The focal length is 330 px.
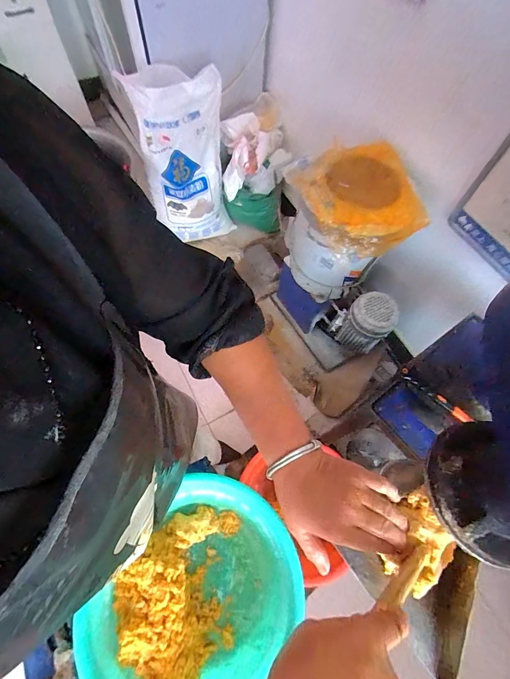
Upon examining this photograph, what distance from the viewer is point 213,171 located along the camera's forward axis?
4.822 ft

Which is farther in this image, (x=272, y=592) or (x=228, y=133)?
(x=228, y=133)

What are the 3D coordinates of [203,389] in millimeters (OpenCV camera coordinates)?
(-212, 207, 1344)

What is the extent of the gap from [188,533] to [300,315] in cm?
100.6

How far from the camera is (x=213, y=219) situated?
1627 millimetres

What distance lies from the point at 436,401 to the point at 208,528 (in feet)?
1.984

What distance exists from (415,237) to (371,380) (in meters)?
0.630

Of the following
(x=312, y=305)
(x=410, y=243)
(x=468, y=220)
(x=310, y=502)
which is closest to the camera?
(x=310, y=502)

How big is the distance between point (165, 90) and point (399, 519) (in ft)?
4.599

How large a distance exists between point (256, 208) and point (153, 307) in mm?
1487

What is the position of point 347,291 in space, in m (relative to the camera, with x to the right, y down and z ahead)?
(0.349, -0.182, 1.230)

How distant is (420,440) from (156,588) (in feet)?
2.099

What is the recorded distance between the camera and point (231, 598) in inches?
30.32

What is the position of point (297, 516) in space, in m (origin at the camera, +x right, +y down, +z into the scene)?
(0.045, 0.186, 0.341)

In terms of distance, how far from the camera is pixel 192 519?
0.787 meters

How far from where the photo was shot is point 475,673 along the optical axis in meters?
1.122

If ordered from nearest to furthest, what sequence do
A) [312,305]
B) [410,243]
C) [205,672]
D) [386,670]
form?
1. [386,670]
2. [205,672]
3. [410,243]
4. [312,305]

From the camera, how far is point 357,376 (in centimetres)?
143.4

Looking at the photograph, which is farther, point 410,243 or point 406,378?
point 410,243

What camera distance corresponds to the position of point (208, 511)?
0.811 meters

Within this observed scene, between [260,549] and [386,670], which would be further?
[260,549]

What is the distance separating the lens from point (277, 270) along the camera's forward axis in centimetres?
162.5

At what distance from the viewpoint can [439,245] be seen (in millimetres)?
1027
